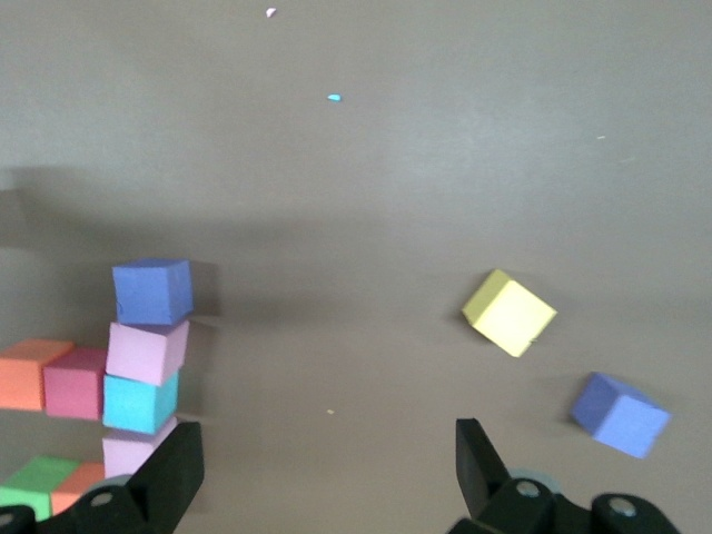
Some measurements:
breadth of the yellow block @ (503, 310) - 0.08m
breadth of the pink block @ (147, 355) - 0.08m
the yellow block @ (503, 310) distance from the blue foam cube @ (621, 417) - 0.18m
